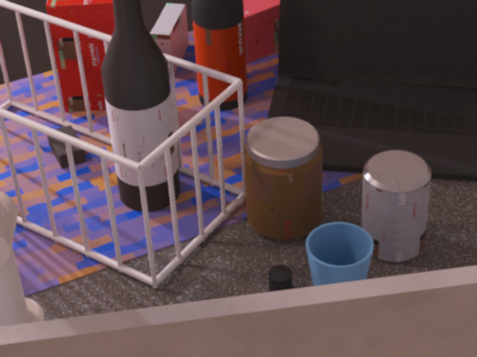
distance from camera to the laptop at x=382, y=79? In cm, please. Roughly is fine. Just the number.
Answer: 146
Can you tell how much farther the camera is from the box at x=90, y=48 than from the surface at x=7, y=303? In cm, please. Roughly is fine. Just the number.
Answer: 33
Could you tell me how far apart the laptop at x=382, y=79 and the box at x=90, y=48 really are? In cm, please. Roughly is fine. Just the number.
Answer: 40
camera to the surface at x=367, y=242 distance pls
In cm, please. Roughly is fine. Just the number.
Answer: 111
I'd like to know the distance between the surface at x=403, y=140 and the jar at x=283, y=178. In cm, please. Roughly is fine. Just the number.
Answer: 25
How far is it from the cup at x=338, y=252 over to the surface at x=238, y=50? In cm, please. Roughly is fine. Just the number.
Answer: 37
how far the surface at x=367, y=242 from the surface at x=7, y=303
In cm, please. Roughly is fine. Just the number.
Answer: 38
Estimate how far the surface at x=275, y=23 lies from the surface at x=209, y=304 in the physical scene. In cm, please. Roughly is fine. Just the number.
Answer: 75
